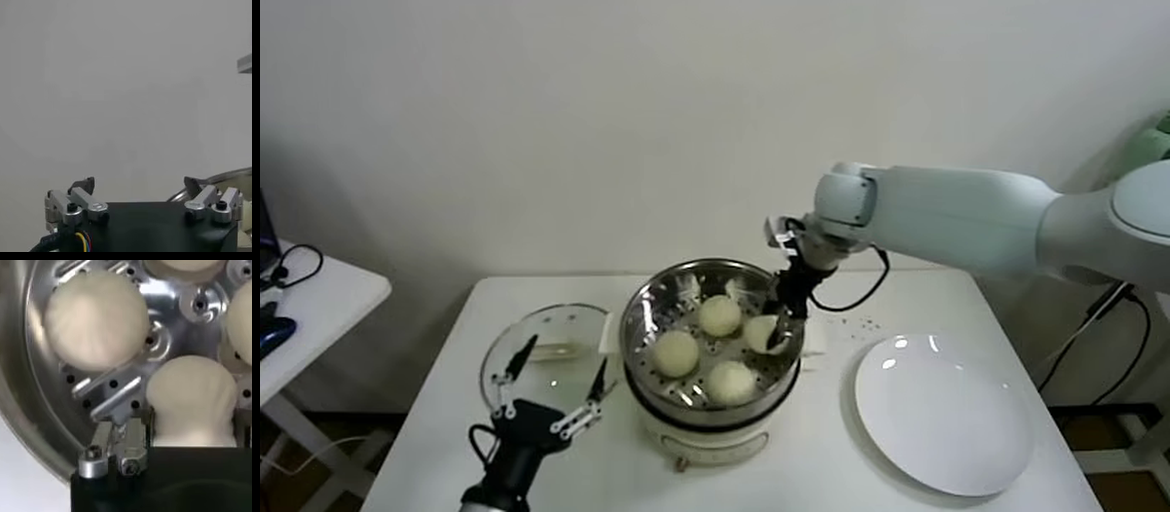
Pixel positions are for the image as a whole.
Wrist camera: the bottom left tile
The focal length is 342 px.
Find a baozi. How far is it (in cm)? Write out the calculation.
Position in the image: (193, 398)
Endpoints: (148, 401), (235, 401)
Size in the image = 235 - 148 = 87 px
Real size ≈ 6.0 cm
Distance from the camera = focal length × real size / size in the image = 342 × 6.0 / 87 = 23.6 cm
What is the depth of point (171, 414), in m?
0.227
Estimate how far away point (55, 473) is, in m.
0.178
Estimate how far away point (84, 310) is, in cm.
24.0
